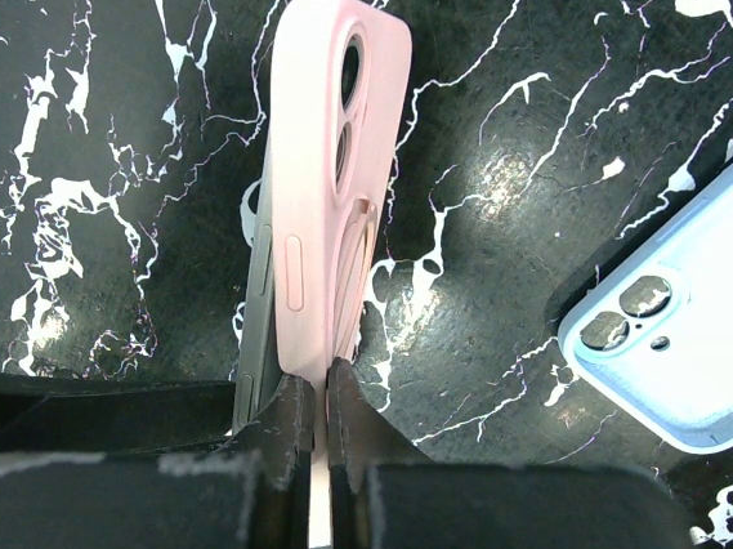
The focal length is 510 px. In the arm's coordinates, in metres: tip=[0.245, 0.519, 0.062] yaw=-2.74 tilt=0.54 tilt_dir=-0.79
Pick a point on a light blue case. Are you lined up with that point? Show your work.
Light blue case: pixel (662, 364)
Spot straight below the gripper: (351, 305)
Offset right in the image ≈ 0.113 m
Offset up in the image ≈ -0.014 m
Image right, in the arm's axes = (cos(yaw), sin(yaw)) = (cos(-2.74), sin(-2.74)) = (-0.920, -0.391)
Image up, in the arm's axes = (-sin(yaw), cos(yaw)) = (0.391, -0.920)
Move = offset right * image right + offset up * image up = 0.113 * (-0.920, -0.391) + (-0.014) * (0.391, -0.920) = (-0.109, -0.031) m
New position = tip + move = (0.245, 0.519) + (-0.109, -0.031) = (0.136, 0.488) m
Distance to move = sqrt((-0.109)^2 + (-0.031)^2) = 0.113 m
Lined up (within 0.02 m)? 0.113 >= 0.02, so no
